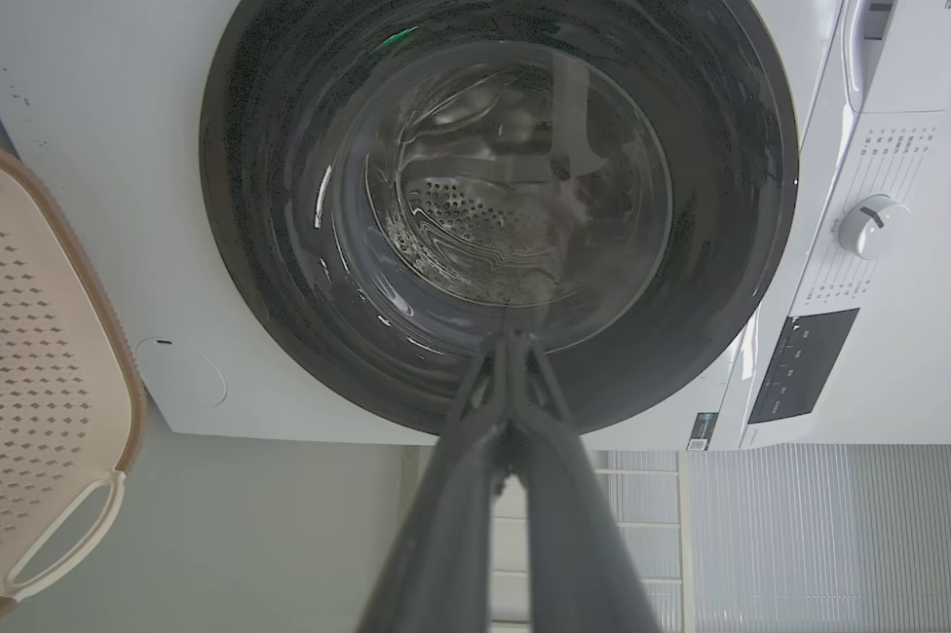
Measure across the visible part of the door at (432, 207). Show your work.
Real size ≈ 49.4 cm
Edge pixels: (206, 207), (794, 207)
Size in the image = 794 − 206 = 588 px
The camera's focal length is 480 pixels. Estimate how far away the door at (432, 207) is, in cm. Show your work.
Depth = focal length × real size ÷ size in the image = 480 × 49.4 ÷ 588 = 40.3 cm
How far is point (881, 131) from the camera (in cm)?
38.9
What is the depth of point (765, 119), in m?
0.352
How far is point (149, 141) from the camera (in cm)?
41.1
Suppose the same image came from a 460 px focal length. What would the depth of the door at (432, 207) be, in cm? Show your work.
Depth = focal length × real size ÷ size in the image = 460 × 49.4 ÷ 588 = 38.6 cm
